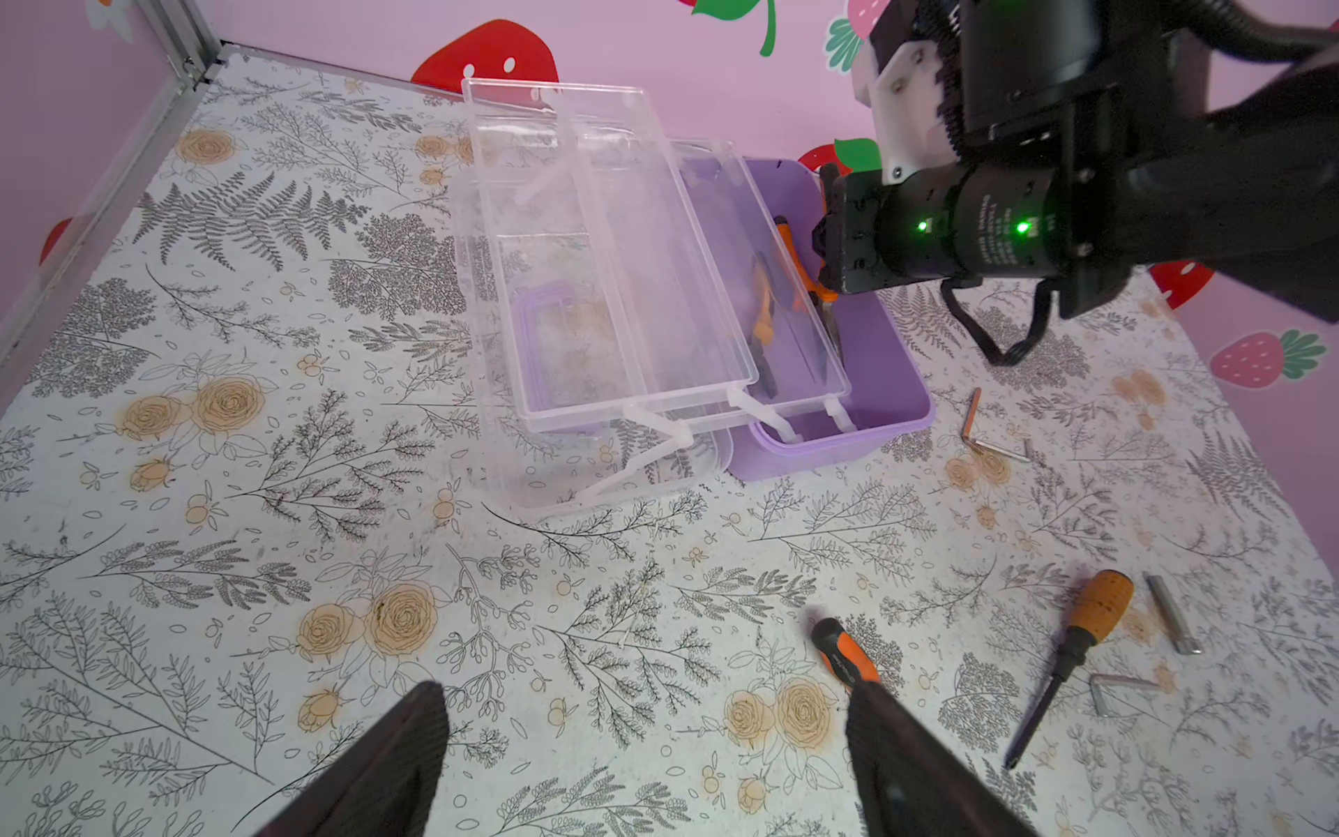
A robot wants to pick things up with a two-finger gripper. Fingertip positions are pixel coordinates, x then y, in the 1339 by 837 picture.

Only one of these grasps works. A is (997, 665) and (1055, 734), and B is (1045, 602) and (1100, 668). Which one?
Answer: B

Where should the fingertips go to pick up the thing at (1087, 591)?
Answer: [[1047, 627], [1085, 669]]

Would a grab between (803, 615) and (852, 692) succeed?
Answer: Yes

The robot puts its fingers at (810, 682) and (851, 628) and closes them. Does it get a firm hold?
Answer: Yes

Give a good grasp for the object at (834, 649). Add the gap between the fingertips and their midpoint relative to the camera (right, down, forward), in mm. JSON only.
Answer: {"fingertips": [[817, 596], [840, 704]], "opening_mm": 65, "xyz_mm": [124, 136, 325]}

